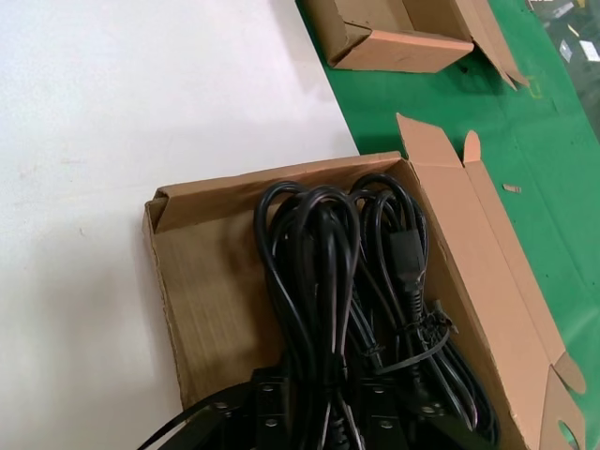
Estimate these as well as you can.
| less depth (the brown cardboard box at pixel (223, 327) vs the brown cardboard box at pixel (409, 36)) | the brown cardboard box at pixel (223, 327) |
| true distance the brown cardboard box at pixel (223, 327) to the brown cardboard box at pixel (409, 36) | 30 cm |
